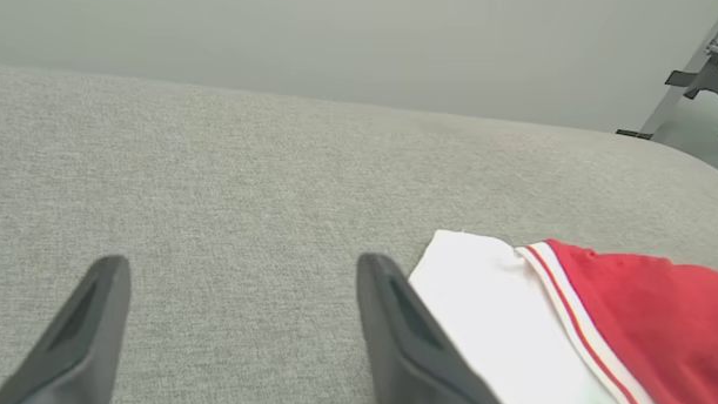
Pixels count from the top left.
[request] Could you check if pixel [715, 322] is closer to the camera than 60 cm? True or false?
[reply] true
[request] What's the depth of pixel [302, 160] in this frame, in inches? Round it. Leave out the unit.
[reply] 14
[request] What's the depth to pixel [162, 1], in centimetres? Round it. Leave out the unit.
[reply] 58
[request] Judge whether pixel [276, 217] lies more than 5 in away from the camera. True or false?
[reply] true
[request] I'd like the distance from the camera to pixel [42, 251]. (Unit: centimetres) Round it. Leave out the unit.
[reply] 21
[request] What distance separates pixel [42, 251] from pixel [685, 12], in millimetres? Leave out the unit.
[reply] 815
